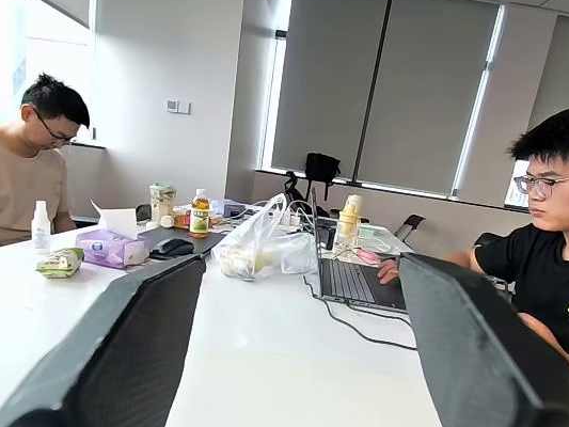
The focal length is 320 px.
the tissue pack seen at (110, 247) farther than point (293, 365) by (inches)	11
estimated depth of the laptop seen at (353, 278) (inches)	34
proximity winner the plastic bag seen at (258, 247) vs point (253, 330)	point (253, 330)
